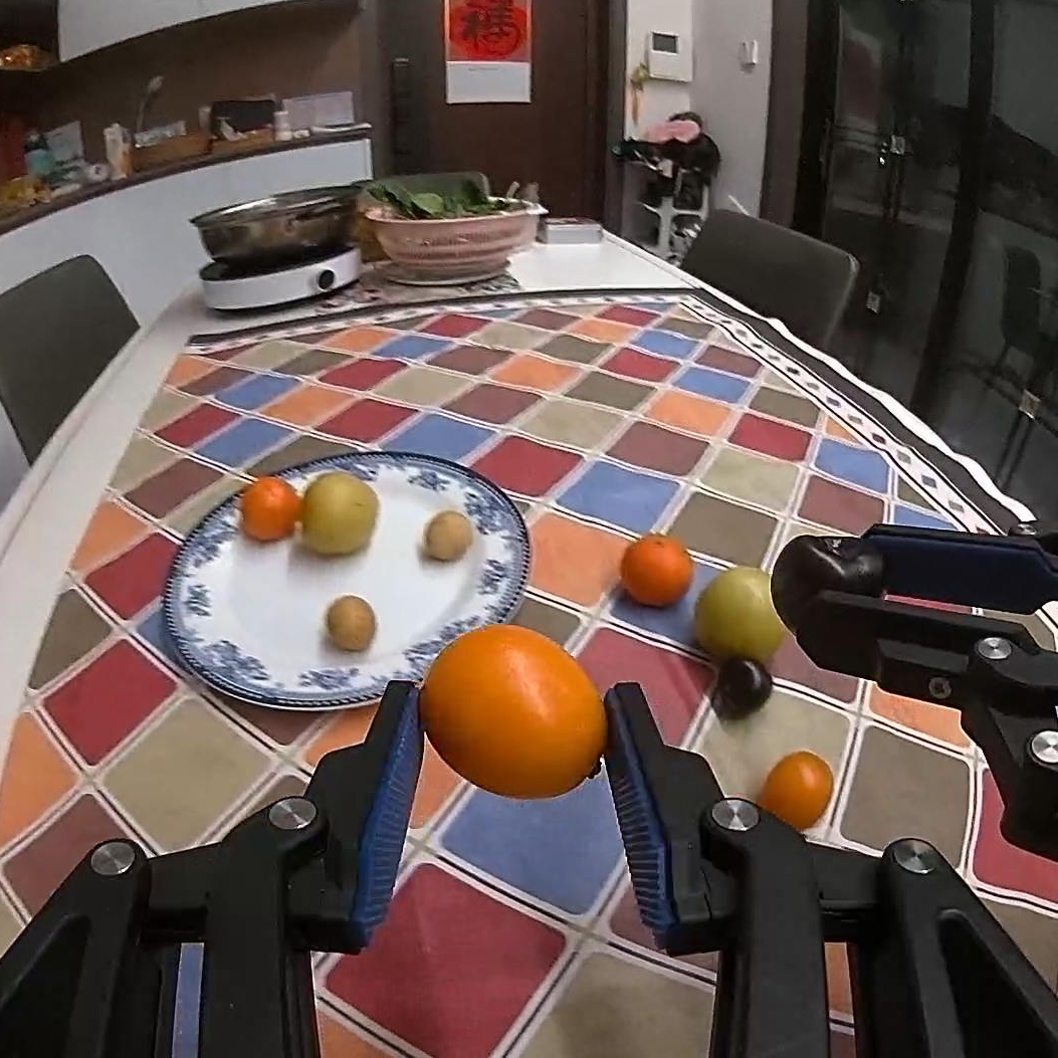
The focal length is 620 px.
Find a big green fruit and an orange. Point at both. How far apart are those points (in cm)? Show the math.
Big green fruit: at (733, 620), depth ~ 27.7 cm
Orange: at (510, 710), depth ~ 10.9 cm
Gap in the image plane ~ 10.5 cm
Depth gap = 27.7 - 10.9 = 16.8 cm
Total distance = sqrt(gap in the image plane**2 + depth gap**2) = sqrt(10.5**2 + 16.8**2) = 19.8 cm
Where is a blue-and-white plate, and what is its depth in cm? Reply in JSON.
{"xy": [243, 606], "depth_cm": 32.6}
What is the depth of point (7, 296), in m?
0.632
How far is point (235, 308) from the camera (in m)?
0.799
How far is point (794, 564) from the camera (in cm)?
13.9
